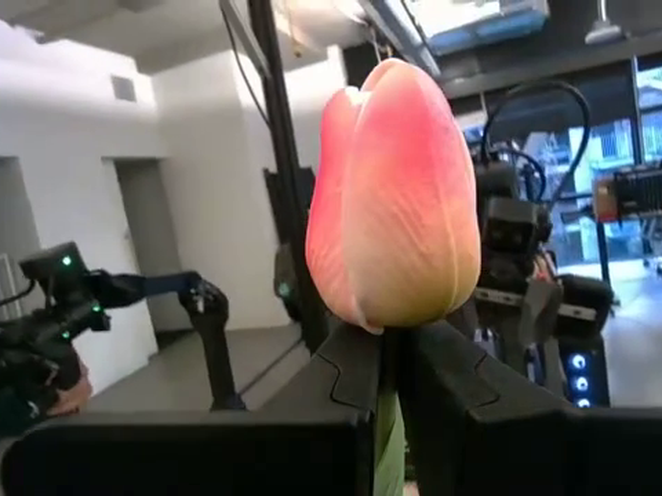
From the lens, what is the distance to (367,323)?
8.4cm

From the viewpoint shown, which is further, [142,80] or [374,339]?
[142,80]

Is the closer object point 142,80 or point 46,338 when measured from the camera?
point 46,338

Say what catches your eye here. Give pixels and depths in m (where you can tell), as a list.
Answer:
- green stem (389, 420)
- pink bud (393, 193): 0.078 m

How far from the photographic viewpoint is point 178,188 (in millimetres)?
4562

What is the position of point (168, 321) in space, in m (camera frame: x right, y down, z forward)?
(-1.694, 0.774, 4.804)

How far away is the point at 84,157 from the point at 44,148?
1.095 ft

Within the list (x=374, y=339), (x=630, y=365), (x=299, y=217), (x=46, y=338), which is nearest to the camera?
(x=374, y=339)

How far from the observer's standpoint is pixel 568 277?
0.366m

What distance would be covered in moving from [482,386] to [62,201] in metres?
4.288

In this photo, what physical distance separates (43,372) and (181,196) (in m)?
4.216

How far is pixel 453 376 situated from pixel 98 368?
452.6 centimetres

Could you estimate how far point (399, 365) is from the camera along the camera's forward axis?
0.091 m

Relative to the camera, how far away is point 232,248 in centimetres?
442.4

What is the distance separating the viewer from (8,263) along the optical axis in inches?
137.44

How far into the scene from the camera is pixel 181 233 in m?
4.600

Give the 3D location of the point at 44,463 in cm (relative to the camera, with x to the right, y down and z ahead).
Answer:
(-2.2, 1.6, 3.5)

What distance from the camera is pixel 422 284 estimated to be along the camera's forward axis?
0.262 ft
